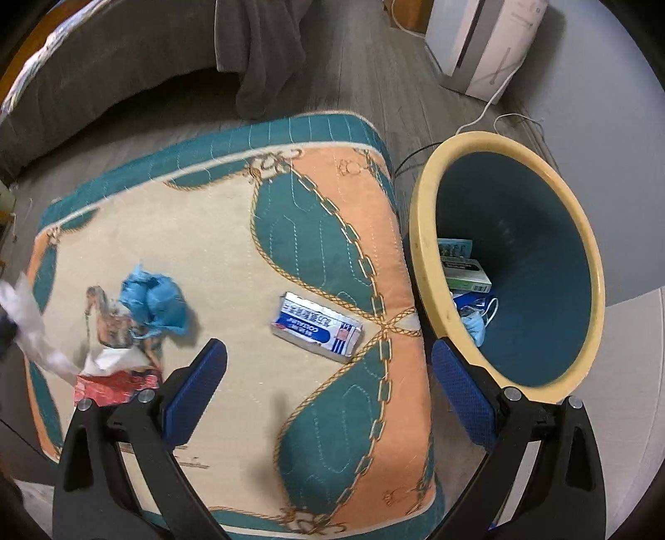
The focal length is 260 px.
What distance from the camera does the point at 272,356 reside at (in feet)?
0.545

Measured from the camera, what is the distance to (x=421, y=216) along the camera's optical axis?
15.7cm

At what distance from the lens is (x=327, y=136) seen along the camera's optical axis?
21.6cm

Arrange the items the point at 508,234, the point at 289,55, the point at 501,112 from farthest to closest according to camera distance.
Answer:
the point at 501,112 > the point at 289,55 > the point at 508,234

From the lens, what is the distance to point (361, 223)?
19.2cm

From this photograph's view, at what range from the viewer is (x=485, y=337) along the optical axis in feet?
1.130

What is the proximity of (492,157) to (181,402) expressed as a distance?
0.304 m

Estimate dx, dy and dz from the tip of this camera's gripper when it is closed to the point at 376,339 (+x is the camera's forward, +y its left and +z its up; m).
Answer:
(0.036, -0.031, -0.009)

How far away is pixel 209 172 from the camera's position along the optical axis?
0.672ft

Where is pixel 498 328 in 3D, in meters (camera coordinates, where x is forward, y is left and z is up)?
(0.331, -0.264, -0.089)

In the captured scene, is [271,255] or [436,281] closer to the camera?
[436,281]

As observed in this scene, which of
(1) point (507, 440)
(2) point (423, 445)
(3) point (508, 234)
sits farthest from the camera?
(3) point (508, 234)

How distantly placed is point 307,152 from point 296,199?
0.162 feet

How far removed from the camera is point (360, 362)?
0.529 feet

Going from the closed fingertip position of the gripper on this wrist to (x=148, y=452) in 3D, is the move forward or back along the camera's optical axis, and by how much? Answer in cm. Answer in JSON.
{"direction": "back", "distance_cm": 9.0}

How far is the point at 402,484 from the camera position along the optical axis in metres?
0.133

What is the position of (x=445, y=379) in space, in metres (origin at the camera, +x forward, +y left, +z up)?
(0.092, -0.049, -0.045)

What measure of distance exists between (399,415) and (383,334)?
59 mm

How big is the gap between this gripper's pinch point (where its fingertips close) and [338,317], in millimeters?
34

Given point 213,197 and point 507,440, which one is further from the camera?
point 213,197

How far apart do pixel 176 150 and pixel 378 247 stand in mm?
225

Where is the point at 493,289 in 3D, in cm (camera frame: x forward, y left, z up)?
(35.4, -26.7, -2.9)

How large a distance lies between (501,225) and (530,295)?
0.110 m

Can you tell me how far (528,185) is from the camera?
0.220 meters

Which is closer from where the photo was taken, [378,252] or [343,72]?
[378,252]

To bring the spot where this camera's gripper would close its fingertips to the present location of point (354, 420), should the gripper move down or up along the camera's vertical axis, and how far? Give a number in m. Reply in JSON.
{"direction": "down", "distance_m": 0.063}

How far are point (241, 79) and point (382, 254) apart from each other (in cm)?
58.1
